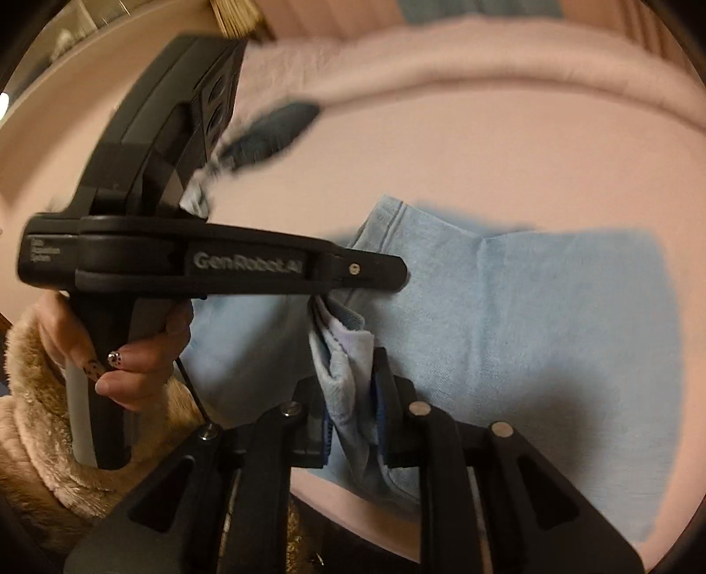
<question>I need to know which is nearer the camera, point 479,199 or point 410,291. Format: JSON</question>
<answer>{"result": "point 410,291"}</answer>
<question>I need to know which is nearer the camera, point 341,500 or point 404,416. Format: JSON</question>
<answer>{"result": "point 404,416"}</answer>
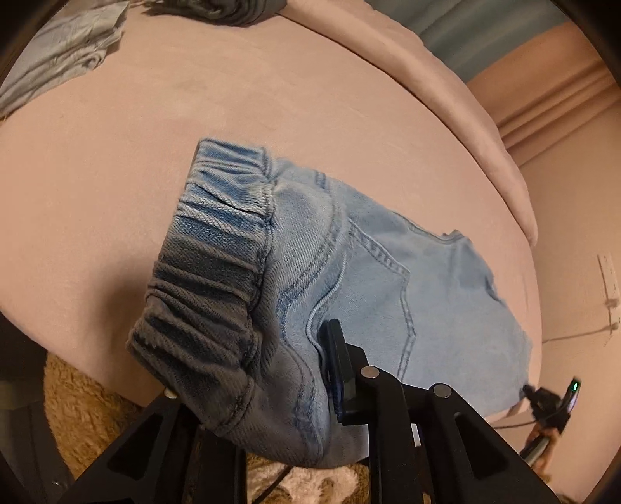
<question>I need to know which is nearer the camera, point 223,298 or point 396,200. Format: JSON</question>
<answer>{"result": "point 223,298"}</answer>
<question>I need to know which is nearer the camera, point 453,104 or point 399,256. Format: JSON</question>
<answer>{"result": "point 399,256"}</answer>
